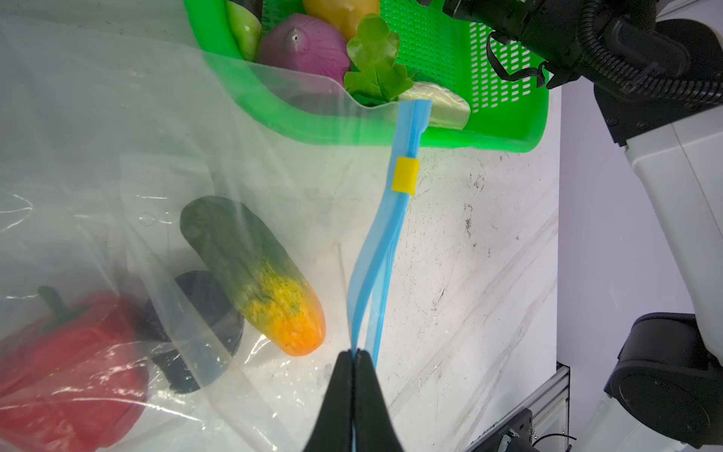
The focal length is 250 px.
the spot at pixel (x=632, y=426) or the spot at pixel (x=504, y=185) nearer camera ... the spot at pixel (x=632, y=426)
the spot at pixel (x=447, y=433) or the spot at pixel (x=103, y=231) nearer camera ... the spot at pixel (x=103, y=231)
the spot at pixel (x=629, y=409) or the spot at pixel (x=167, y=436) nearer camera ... the spot at pixel (x=167, y=436)
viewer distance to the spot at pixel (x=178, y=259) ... 18.8 centimeters
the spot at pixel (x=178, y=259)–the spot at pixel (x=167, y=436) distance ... 12.2 centimeters
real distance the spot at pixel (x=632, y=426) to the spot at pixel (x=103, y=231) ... 45.2 centimeters
